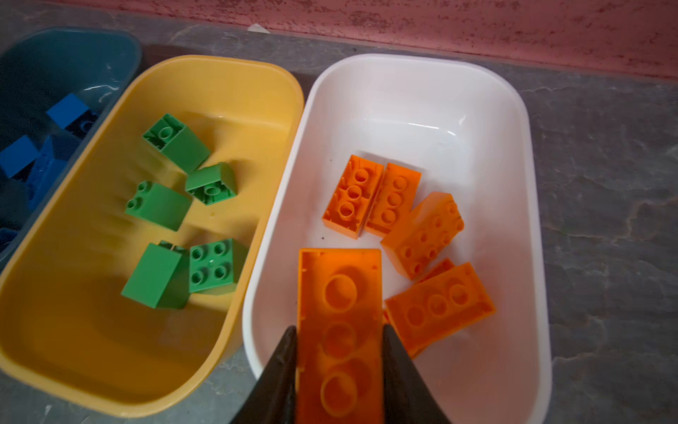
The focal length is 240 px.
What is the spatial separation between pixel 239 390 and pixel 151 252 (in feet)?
0.396

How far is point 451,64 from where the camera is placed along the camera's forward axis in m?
0.194

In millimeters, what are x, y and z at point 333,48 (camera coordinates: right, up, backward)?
(-2, 190, -308)

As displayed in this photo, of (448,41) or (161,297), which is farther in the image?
(448,41)

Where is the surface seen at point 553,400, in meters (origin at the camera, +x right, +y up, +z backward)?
(0.152, -0.126, -0.165)

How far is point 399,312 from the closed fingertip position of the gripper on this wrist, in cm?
7.8

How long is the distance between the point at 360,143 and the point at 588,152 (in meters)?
0.220

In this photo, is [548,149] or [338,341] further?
[548,149]

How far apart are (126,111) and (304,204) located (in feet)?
0.578

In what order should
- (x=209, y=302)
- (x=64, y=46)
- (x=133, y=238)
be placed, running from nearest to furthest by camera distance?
(x=209, y=302) < (x=133, y=238) < (x=64, y=46)

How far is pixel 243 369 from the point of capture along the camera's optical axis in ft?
0.605

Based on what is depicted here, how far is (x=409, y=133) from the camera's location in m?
0.245

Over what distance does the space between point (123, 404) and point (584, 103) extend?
1.447 feet

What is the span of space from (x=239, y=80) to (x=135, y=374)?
0.230 m

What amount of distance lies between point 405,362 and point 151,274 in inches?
7.65

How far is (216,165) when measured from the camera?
0.711 ft

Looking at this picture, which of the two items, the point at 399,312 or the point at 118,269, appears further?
the point at 118,269

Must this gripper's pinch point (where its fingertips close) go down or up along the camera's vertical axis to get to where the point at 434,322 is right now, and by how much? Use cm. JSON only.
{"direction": "down", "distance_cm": 2.0}

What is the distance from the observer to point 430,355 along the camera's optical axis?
176 mm

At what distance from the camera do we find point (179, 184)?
0.805ft

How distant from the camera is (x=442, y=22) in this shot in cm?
29.0

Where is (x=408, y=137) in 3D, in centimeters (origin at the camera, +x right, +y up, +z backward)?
(7.5, 6.5, -24.4)

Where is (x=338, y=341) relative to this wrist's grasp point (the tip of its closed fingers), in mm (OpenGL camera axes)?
(2, 9, 17)

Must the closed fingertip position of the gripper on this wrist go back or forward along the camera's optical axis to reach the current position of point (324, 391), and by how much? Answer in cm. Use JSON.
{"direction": "back", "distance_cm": 2.2}

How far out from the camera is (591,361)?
0.560 ft

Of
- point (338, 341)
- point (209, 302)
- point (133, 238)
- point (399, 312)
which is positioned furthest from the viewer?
point (133, 238)

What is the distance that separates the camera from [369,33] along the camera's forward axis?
32.7 cm
